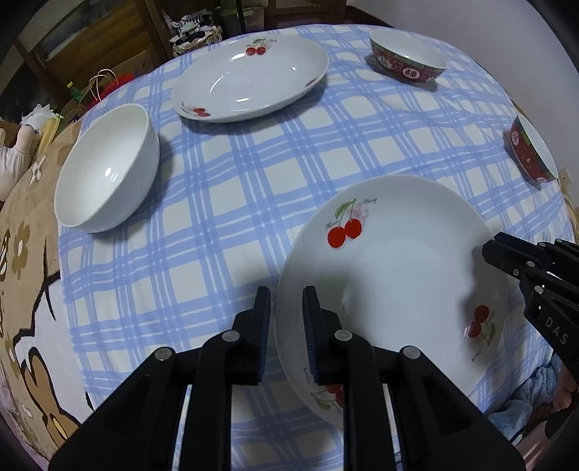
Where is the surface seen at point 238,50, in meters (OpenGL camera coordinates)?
(-0.069, 0.268, -0.233)

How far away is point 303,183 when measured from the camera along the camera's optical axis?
0.18 meters

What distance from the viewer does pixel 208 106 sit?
217 millimetres

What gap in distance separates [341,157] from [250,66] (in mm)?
190

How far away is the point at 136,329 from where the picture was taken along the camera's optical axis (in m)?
0.15

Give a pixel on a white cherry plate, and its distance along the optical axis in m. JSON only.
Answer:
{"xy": [391, 275], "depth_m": 0.152}

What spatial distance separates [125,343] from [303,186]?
212 millimetres

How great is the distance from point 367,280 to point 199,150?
191mm

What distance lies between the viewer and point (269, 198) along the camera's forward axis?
0.576 ft

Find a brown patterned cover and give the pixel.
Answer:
[25,275]

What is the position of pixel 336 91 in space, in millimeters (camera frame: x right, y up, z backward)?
(54, 159, -205)

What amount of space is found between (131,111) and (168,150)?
0.06 metres

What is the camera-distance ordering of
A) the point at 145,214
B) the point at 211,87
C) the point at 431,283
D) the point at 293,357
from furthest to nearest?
the point at 211,87, the point at 145,214, the point at 431,283, the point at 293,357

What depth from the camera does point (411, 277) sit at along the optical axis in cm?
15.0

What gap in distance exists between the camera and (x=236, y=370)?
67mm

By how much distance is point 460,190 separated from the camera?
170 millimetres

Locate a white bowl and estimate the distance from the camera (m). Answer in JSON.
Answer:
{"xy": [105, 168], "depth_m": 0.185}

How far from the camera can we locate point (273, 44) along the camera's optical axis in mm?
226

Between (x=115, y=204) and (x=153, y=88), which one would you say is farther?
(x=153, y=88)

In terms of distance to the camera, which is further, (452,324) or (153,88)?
(153,88)
